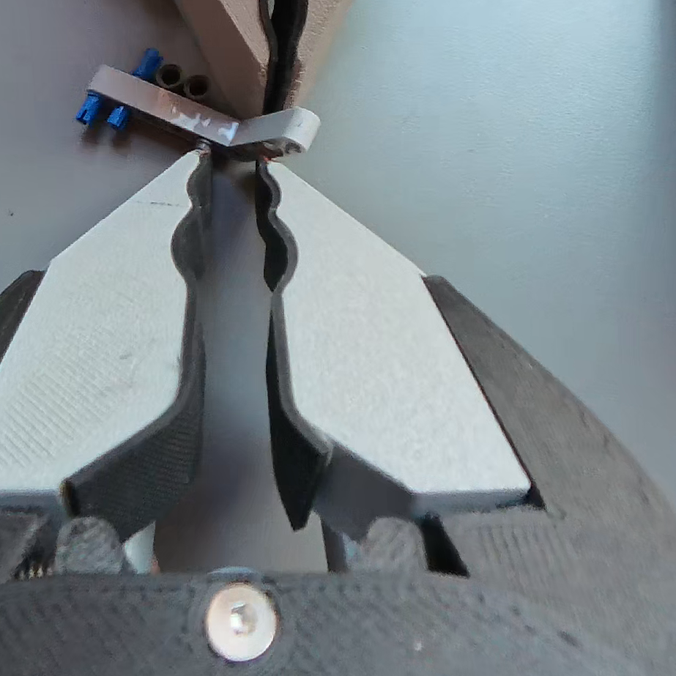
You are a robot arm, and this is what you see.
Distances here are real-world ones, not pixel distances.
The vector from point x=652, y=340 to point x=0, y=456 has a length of 14.9 cm.
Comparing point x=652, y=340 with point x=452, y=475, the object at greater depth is point x=652, y=340.
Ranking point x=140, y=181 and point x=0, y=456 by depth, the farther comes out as point x=140, y=181.
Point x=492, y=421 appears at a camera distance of 8.0 cm.
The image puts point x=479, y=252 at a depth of 15.6 cm.
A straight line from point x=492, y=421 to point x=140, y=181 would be 10.8 cm long.
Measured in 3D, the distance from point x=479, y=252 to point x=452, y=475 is 9.4 cm.
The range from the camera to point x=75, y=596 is 5.4 cm.
